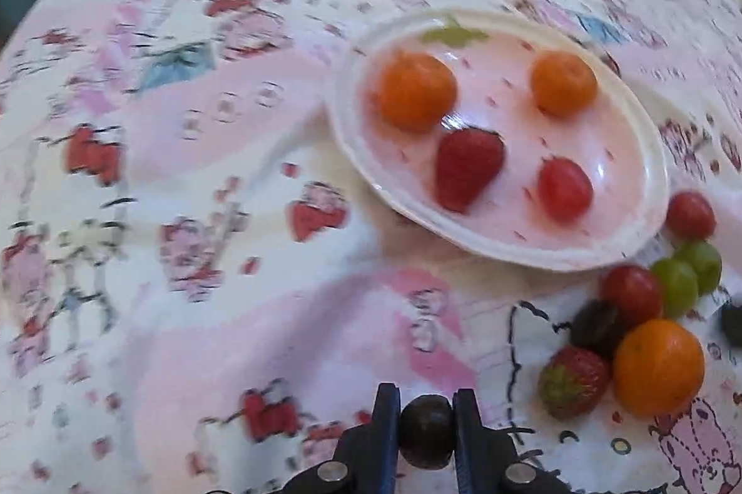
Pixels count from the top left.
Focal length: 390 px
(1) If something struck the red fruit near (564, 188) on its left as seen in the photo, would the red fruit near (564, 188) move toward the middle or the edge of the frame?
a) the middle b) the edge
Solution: b
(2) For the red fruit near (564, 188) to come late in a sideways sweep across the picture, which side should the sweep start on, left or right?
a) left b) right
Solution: a
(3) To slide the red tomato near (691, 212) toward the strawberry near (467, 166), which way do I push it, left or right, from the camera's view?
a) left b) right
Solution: a
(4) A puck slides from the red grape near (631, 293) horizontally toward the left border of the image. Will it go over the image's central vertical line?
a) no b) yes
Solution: b
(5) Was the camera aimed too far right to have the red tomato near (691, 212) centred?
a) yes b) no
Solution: b
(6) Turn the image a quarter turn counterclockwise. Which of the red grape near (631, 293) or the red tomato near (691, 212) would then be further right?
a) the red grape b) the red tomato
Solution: a
